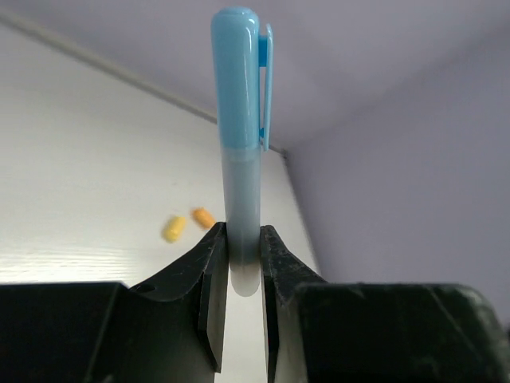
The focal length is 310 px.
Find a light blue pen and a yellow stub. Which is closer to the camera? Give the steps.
Light blue pen: at (241, 51), depth ≈ 9.0 cm
Yellow stub: at (172, 230), depth ≈ 49.8 cm
Compare the depths: 9.0 < 49.8
Answer: light blue pen
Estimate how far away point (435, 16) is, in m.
0.676
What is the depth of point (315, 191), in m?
0.973
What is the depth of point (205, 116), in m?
0.756
